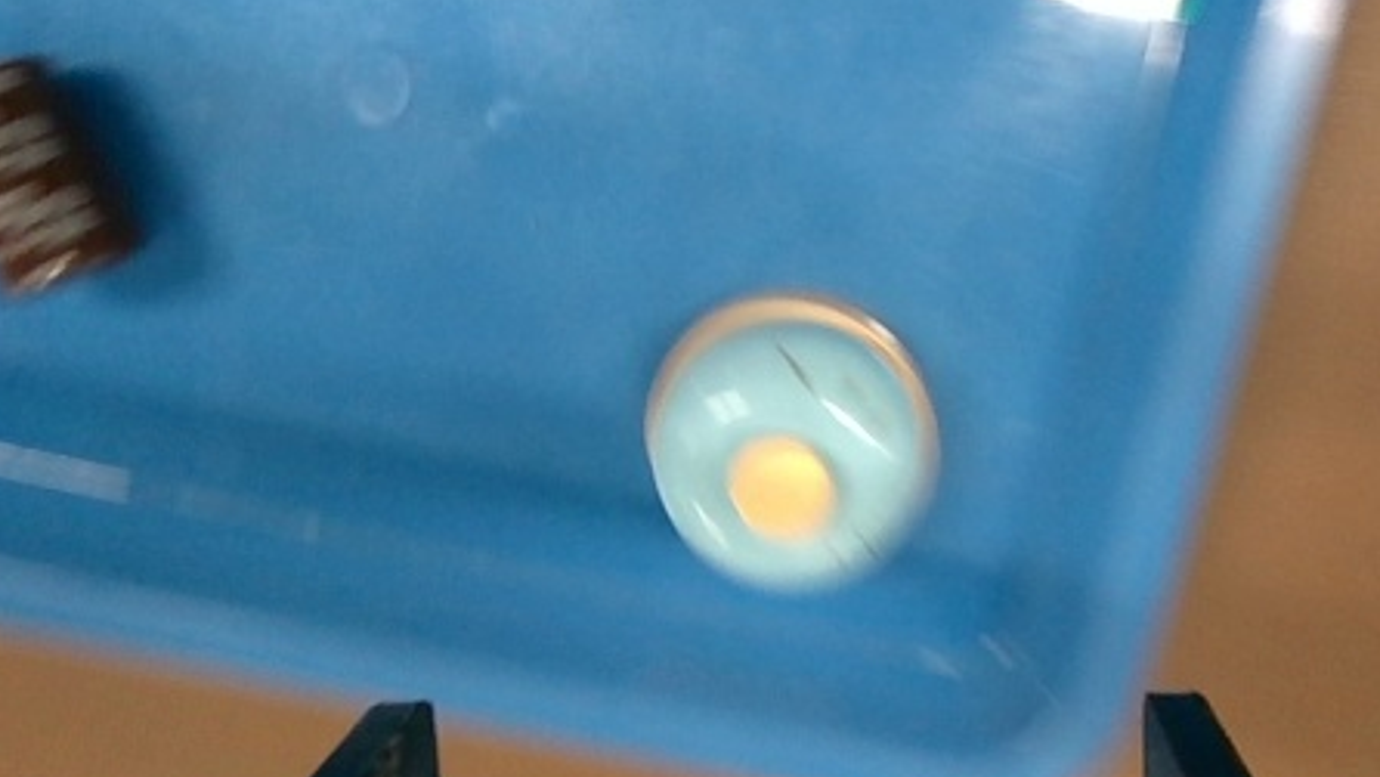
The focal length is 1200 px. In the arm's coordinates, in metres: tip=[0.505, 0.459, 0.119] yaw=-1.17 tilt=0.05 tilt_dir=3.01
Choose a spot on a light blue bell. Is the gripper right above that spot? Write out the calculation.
Light blue bell: at (793, 441)
Spot straight below the gripper: (822, 520)
Error right in the image ≈ -0.006 m
Error up in the image ≈ 0.016 m
Image right, in the arm's axes = (cos(yaw), sin(yaw)) = (cos(-1.17), sin(-1.17)) = (0.390, -0.921)
Image up, in the arm's axes = (-sin(yaw), cos(yaw)) = (0.921, 0.390)
Move = error right × image right + error up × image up = -0.006 × (0.390, -0.921) + 0.016 × (0.921, 0.390) = (0.012, 0.012) m
Target = tip + move = (0.505, 0.459) + (0.012, 0.012) = (0.517, 0.471) m
Length of the move = √(0.012² + 0.012²) = 0.017 m
Lined up (within 0.02 m)? 0.017 < 0.02, so yes
